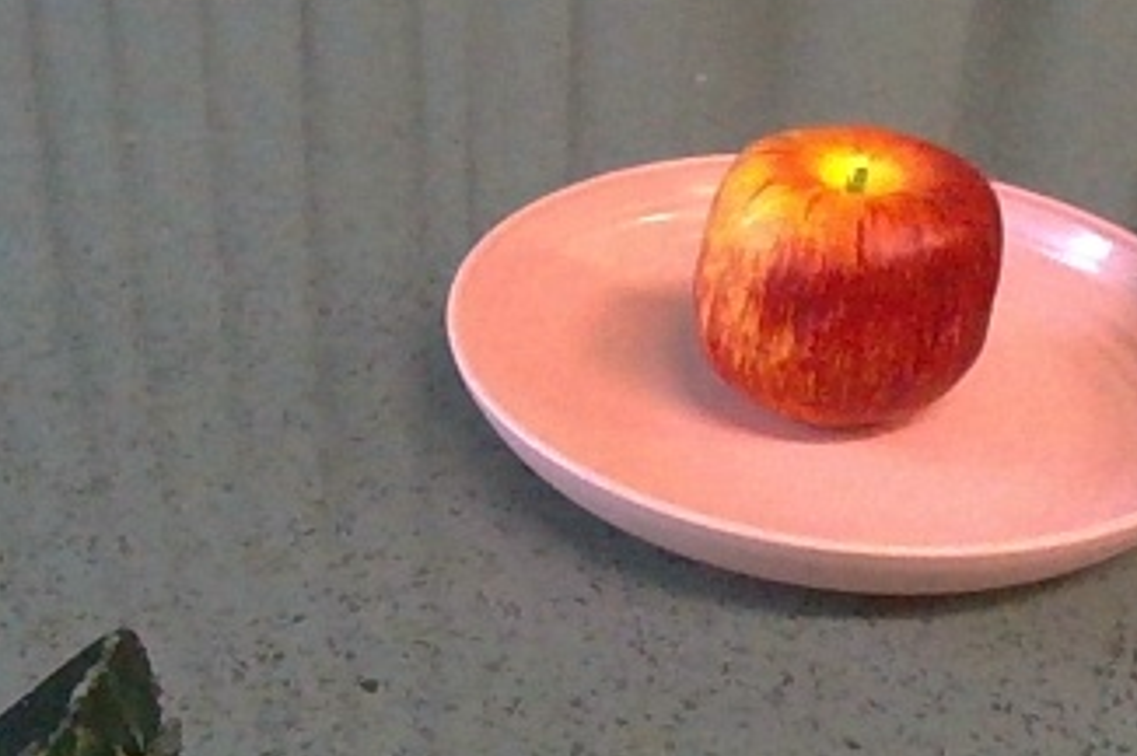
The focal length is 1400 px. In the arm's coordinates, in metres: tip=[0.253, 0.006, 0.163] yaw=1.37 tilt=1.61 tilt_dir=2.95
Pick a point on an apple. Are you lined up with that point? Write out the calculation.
Apple: pixel (848, 274)
Spot straight below the gripper: below the picture
Error right in the picture ~ 0.048 m
Error up in the picture ~ 0.192 m
Picture right, in the arm's axes = (cos(yaw), sin(yaw)) = (cos(1.37), sin(1.37)) = (0.199, 0.980)
Picture up, in the arm's axes = (-sin(yaw), cos(yaw)) = (-0.980, 0.199)
Move = error right * picture right + error up * picture up = 0.048 * (0.199, 0.980) + 0.192 * (-0.980, 0.199) = (-0.179, 0.085) m
Target = tip + move = (0.253, 0.006) + (-0.179, 0.085) = (0.074, 0.091) m
Distance to move = sqrt((-0.179)**2 + 0.085**2) = 0.198 m
Lined up (within 0.02 m)? 0.198 >= 0.02, so no
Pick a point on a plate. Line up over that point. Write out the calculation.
Plate: pixel (1121, 442)
Spot straight below the gripper: below the picture
Error right in the picture ~ 0.120 m
Error up in the picture ~ 0.203 m
Picture right, in the arm's axes = (cos(yaw), sin(yaw)) = (cos(1.37), sin(1.37)) = (0.199, 0.980)
Picture up, in the arm's axes = (-sin(yaw), cos(yaw)) = (-0.980, 0.199)
Move = error right * picture right + error up * picture up = 0.120 * (0.199, 0.980) + 0.203 * (-0.980, 0.199) = (-0.175, 0.158) m
Target = tip + move = (0.253, 0.006) + (-0.175, 0.158) = (0.078, 0.164) m
Distance to move = sqrt((-0.175)**2 + 0.158**2) = 0.236 m
Lined up before the move (within 0.02 m)? 0.236 >= 0.02, so no
